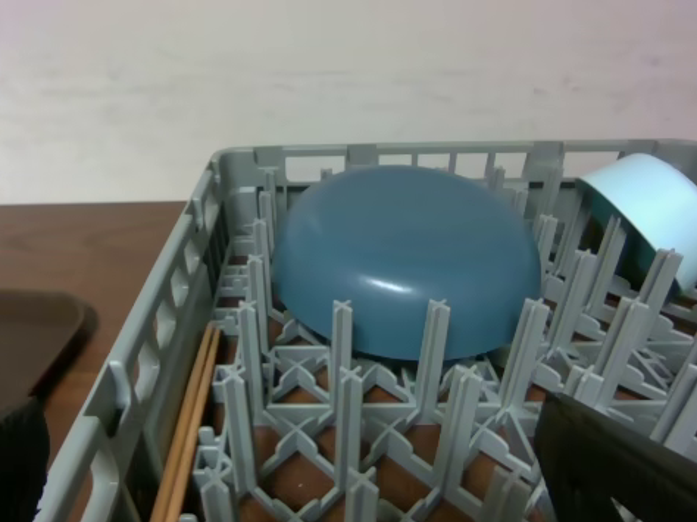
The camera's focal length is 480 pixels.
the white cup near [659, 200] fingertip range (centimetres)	35.5
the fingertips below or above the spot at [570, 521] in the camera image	above
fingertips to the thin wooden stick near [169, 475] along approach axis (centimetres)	10.7
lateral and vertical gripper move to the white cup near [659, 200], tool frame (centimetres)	right by 25.3, then down by 2.6
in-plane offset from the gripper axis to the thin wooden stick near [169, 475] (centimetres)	left by 6.5, then down by 13.2
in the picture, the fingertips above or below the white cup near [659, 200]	below
